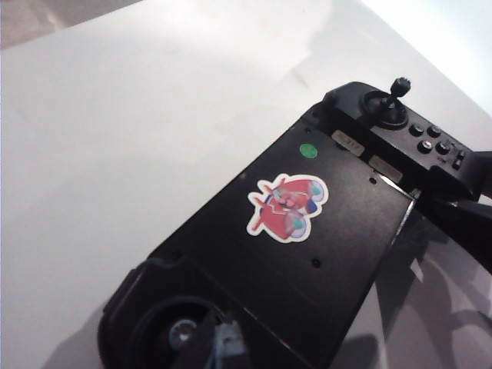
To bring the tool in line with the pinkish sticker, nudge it right.
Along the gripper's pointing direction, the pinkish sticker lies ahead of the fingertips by 8.4 cm.
